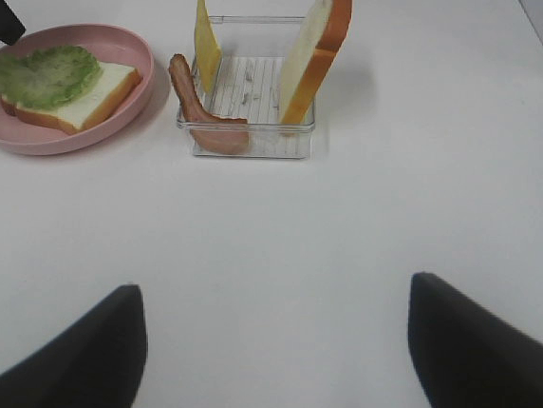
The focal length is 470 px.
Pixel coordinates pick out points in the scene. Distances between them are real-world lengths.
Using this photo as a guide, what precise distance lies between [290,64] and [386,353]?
0.997ft

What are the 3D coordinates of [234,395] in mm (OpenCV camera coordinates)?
(-26, 134, 339)

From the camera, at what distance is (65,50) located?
21.79 inches

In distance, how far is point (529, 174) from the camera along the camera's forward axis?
45.3 centimetres

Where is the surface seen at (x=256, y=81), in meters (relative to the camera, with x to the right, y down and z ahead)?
(-0.017, -0.144, 0.552)

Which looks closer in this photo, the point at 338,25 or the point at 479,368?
the point at 479,368

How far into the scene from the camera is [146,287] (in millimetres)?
393

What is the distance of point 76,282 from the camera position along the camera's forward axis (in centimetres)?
39.7

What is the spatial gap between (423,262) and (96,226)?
0.289 m

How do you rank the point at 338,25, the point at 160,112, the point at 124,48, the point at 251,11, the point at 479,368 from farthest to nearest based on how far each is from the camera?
1. the point at 251,11
2. the point at 124,48
3. the point at 160,112
4. the point at 338,25
5. the point at 479,368

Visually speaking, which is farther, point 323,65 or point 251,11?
point 251,11

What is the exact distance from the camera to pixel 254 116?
514 mm

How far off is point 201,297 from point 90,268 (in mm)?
101

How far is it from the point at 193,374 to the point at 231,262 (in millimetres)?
94

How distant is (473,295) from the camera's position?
0.379 meters

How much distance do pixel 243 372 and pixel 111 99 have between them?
0.322 meters

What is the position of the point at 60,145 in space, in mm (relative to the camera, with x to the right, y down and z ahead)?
(-207, -57, 465)

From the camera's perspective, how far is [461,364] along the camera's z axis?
9.4 centimetres

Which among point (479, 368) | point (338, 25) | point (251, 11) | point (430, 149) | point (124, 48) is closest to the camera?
point (479, 368)

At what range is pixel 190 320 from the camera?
0.374 meters

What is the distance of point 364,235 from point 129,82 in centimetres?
31.3

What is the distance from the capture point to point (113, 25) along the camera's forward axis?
63.3 centimetres

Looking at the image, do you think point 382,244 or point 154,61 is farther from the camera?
point 154,61
